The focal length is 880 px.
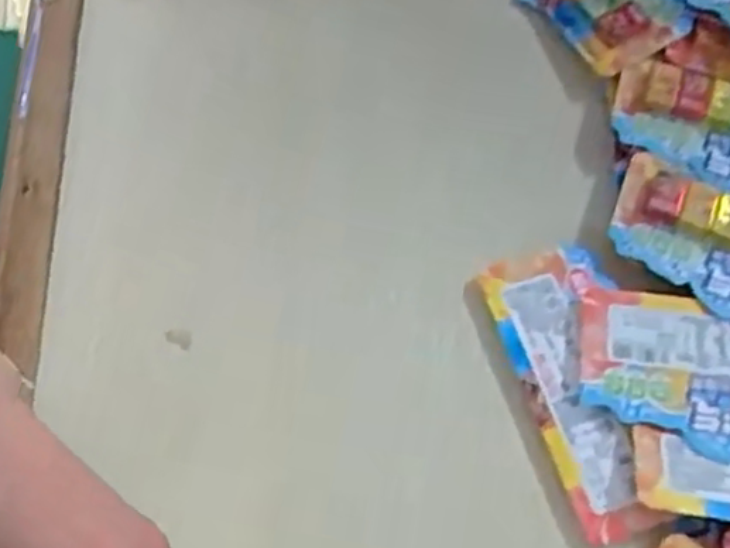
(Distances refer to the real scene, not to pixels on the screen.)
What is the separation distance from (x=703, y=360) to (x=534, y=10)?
22.8 cm

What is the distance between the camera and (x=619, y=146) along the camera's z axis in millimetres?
485

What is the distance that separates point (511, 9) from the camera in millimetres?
534

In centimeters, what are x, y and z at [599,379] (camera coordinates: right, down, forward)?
(11.2, 5.1, 42.2)

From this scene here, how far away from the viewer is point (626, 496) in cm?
41.0

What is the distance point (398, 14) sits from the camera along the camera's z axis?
0.545 m

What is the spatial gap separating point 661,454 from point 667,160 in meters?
0.160

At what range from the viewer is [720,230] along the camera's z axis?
45.2 cm

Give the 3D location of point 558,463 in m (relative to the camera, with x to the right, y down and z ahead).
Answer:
(0.092, 0.091, 0.414)

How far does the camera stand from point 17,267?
1.334 ft

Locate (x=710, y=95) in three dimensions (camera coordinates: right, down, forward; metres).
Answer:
(0.183, -0.093, 0.480)

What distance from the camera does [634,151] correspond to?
0.479 meters

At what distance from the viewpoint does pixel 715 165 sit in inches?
18.61

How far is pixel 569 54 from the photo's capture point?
508 millimetres

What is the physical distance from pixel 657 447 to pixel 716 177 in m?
0.153

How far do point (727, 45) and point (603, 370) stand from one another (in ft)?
0.647
